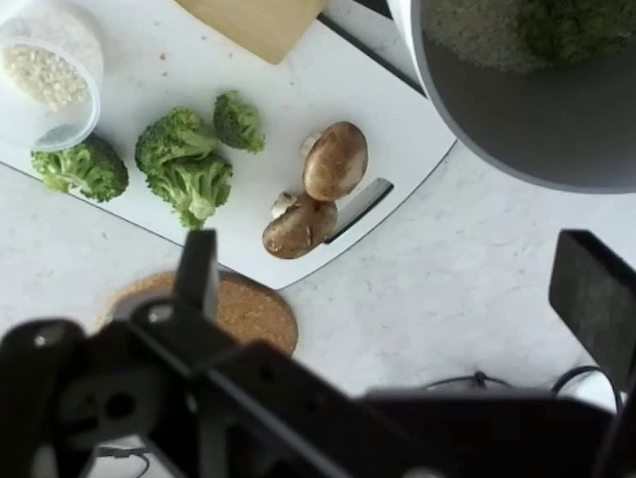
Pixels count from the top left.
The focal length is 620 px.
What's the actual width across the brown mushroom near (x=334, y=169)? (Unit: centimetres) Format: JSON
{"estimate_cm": 5.3}
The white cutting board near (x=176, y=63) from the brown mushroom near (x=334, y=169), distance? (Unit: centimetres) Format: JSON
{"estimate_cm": 11.9}
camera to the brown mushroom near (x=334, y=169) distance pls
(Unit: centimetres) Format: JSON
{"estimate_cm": 39.4}
